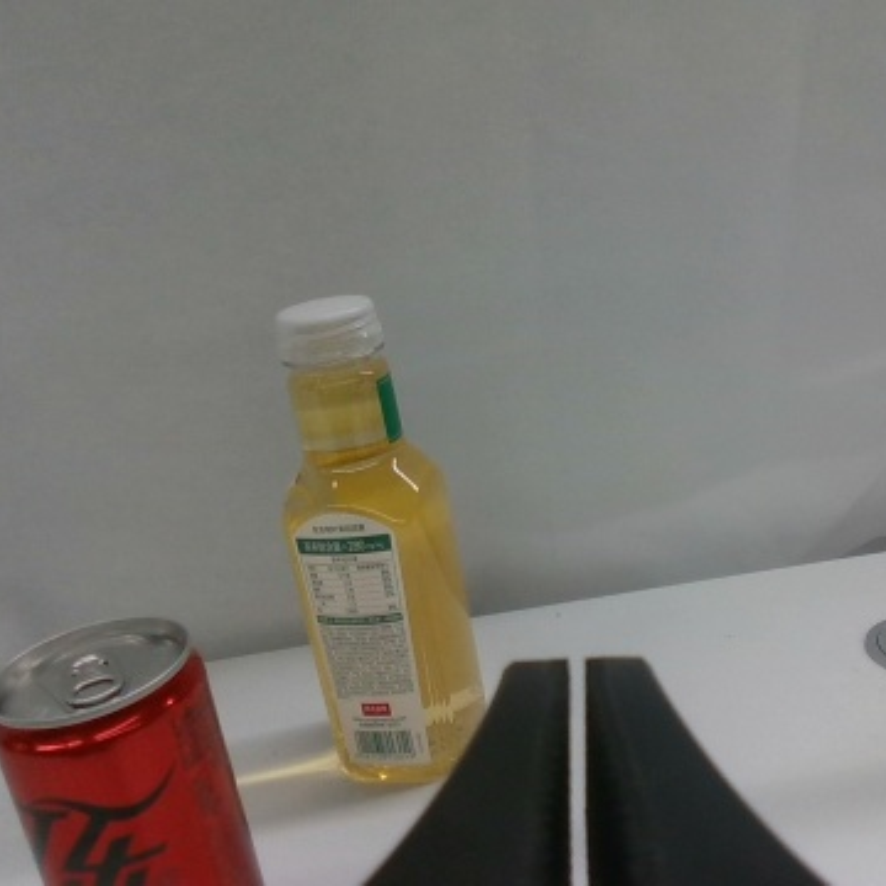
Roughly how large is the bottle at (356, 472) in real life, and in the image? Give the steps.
Actual span ≈ 20.6 cm
Endpoints: (322, 298), (419, 781)
Span in pixels = sqrt((419 - 322)^2 + (781 - 298)^2) = 493 px
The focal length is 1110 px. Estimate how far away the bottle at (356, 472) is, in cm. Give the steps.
Distance from the camera = focal length * actual span / span in pixels = 1110 * 20.6 / 493 = 46.4 cm
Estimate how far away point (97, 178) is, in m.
0.532
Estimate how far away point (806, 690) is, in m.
0.502
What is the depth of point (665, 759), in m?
0.093
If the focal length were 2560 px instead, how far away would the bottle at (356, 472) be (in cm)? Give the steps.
Distance from the camera = focal length * actual span / span in pixels = 2560 * 20.6 / 493 = 107.0 cm
